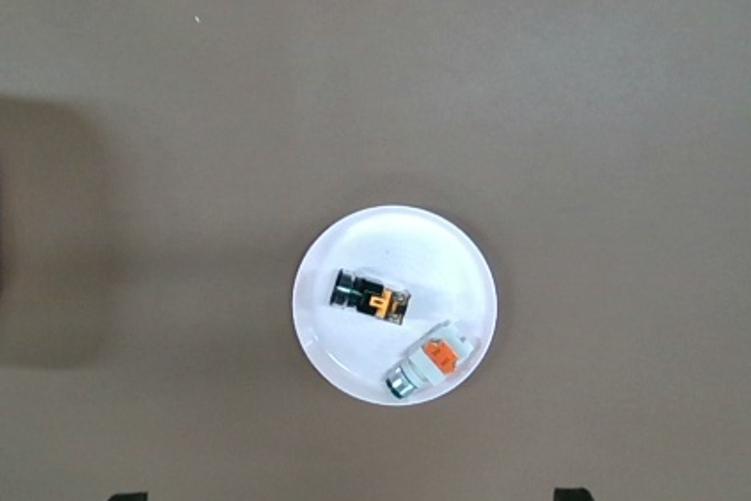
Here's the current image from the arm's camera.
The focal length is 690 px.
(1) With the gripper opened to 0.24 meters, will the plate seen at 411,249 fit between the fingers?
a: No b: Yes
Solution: b
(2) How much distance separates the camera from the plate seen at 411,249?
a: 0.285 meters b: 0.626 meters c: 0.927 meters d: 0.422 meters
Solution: b
